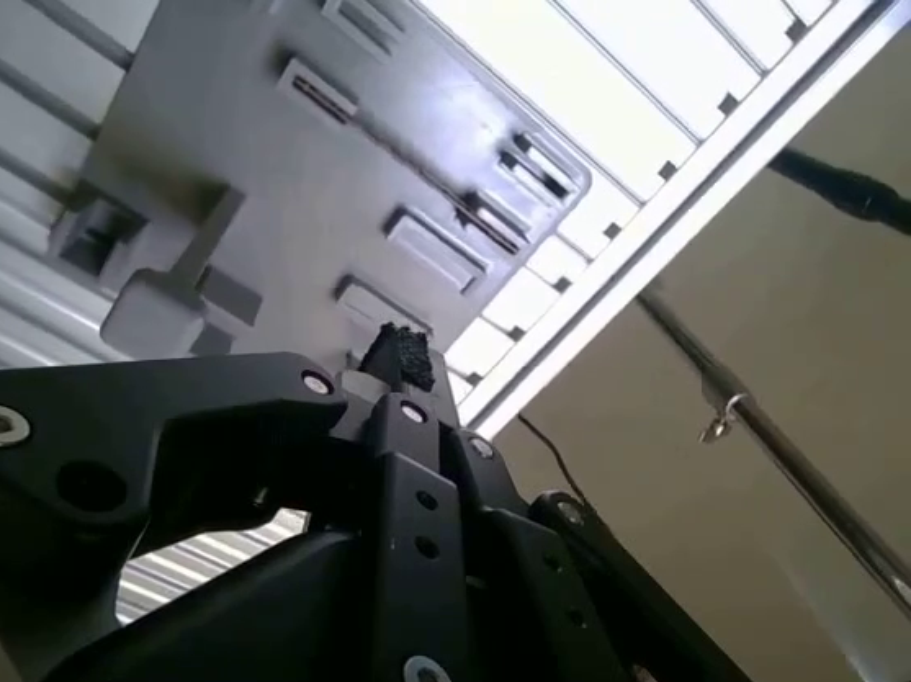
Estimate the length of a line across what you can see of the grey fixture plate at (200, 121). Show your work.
True size ≈ 21.8 cm
Opposite edges: (125, 78), (511, 274)
Apparent size = sqrt((511 - 125)^2 + (274 - 78)^2) = 433 px
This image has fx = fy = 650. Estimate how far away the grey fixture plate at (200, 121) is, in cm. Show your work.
Depth = focal length * true size / apparent size = 650 * 21.8 / 433 = 32.7 cm
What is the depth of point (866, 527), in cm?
39.3
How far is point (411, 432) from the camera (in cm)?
11.2
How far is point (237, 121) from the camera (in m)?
0.316
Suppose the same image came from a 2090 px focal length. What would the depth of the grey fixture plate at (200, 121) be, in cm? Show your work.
Depth = focal length * true size / apparent size = 2090 * 21.8 / 433 = 105.2 cm
